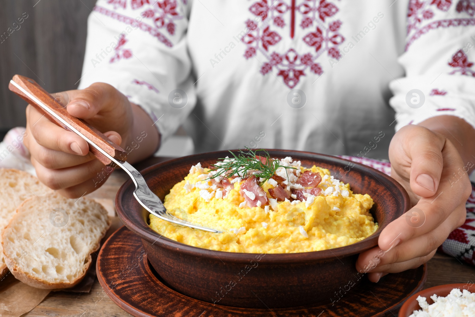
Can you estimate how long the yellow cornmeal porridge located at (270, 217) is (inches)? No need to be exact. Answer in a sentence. In the real world, the longest dimension of the yellow cornmeal porridge located at (270, 217) is about 7 in.
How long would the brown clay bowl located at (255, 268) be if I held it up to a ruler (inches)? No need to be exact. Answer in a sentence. The longest measurement of the brown clay bowl located at (255, 268) is around 7 in.
